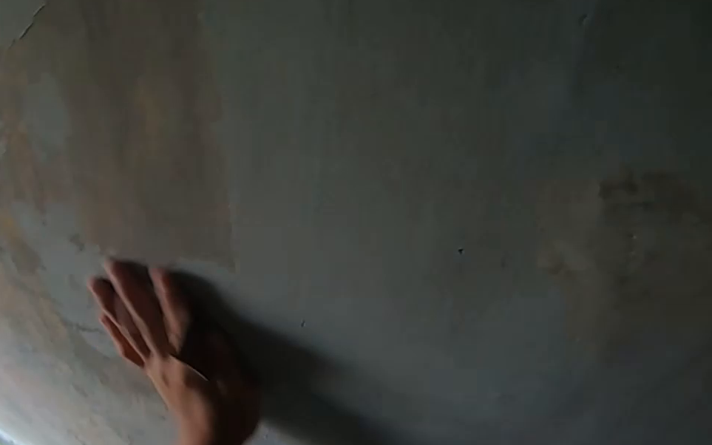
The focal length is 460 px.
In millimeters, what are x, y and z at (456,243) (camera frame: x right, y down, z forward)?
(47, 9, 210)

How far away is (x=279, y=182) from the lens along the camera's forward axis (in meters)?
0.209

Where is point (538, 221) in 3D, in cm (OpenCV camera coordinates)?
(8.0, -0.3, 19.0)

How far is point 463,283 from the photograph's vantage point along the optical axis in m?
0.223

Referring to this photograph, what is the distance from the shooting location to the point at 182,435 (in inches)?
12.20

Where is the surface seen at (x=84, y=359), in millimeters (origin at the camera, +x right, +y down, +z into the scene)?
(-289, 138, 407)

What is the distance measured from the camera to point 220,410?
0.298 m

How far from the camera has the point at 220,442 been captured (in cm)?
30.7

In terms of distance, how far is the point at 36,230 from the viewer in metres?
0.281

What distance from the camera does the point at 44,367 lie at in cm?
45.6

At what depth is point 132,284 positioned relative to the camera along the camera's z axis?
274 mm

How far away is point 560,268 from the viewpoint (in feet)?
0.660
